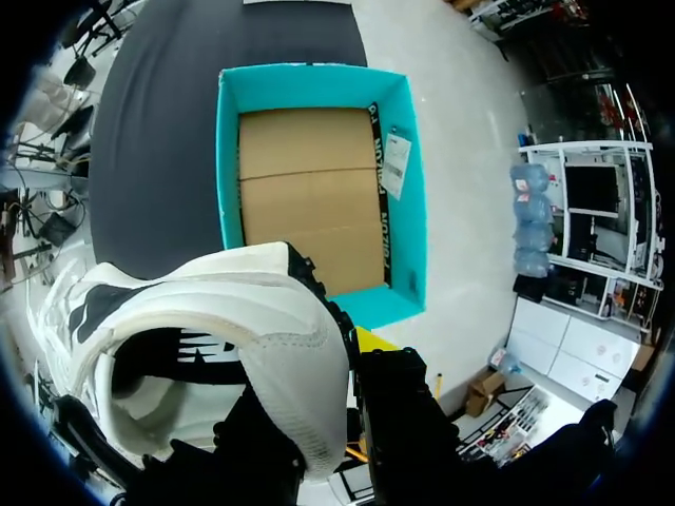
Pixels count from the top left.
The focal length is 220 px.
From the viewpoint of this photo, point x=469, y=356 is 185.6 cm away.
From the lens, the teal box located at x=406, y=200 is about 35.4 cm away.
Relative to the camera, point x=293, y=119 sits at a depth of 37.4 cm.
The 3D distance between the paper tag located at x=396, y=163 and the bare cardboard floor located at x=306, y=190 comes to 17.1 cm.
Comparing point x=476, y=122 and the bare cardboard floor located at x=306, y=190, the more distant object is point x=476, y=122.
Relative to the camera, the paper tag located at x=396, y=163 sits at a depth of 36.2 cm.
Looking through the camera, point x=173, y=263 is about 35.3 cm away.
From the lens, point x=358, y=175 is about 43.1 cm away.
